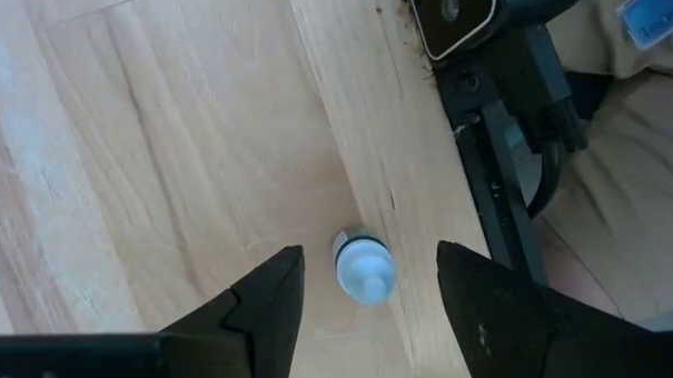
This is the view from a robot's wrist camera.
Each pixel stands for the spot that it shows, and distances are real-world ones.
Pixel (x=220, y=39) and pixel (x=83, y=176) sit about 7.3 cm from each other.
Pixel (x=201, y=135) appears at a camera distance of 13.6 cm.
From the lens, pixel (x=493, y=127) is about 14.2 cm away.
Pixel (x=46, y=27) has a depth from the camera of 13.1 cm.
